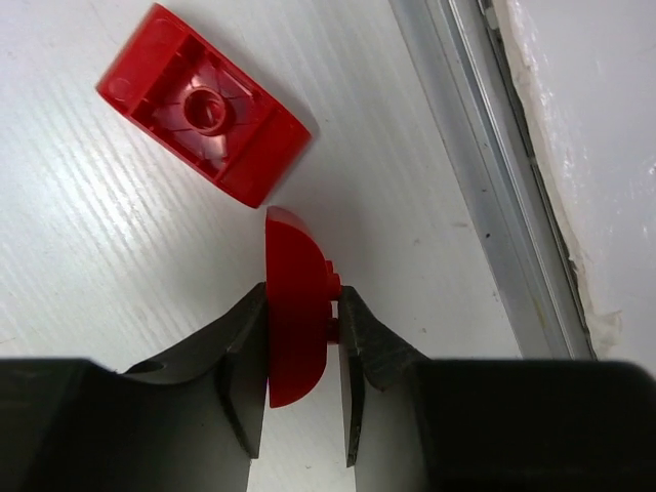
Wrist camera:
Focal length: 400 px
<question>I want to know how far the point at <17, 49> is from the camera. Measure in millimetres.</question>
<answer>About 126 millimetres from the camera.</answer>
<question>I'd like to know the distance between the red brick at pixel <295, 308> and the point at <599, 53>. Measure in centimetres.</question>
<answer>Approximately 14.3 centimetres.</answer>
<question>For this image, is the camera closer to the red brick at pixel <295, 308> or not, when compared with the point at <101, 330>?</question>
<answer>Yes.</answer>
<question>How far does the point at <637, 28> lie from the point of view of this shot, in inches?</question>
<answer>Estimated at 5.7 inches.</answer>
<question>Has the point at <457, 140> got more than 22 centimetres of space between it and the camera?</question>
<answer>No.</answer>
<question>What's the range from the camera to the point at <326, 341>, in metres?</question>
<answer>Somewhere near 0.131 metres.</answer>
